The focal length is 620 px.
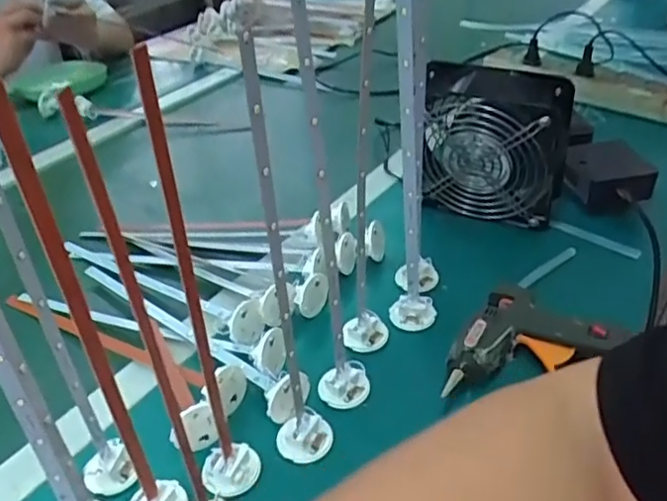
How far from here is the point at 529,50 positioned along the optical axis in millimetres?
814

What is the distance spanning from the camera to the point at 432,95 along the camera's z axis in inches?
21.86

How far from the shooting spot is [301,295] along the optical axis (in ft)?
1.711

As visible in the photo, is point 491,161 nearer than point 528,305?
No

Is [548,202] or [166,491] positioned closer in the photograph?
[166,491]

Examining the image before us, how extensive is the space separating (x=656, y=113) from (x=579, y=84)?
10.0cm

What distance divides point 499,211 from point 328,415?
28.1cm

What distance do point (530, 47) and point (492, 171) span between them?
0.313 meters

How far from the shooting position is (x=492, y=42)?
1.025 metres

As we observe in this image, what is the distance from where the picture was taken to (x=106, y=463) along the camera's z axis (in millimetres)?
416

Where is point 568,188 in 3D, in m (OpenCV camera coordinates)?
(0.239, -0.063, 0.631)

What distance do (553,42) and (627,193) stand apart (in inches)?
15.86

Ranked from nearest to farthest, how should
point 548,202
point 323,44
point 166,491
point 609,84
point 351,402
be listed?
point 166,491 → point 351,402 → point 548,202 → point 609,84 → point 323,44

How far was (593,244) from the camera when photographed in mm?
592

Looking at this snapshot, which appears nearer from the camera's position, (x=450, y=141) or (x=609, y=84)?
(x=450, y=141)

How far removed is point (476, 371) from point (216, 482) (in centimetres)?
20.0

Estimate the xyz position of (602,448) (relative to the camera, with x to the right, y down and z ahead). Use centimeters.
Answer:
(11.8, 8.6, 27.2)

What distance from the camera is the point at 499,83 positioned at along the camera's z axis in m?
0.536

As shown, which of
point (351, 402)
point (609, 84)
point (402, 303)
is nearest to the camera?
point (351, 402)

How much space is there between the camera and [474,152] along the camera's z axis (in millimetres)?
574

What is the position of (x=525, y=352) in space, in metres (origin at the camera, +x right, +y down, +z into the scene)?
(0.149, 0.080, 0.482)

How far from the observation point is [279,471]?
0.428 meters

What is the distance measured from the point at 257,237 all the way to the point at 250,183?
290 mm
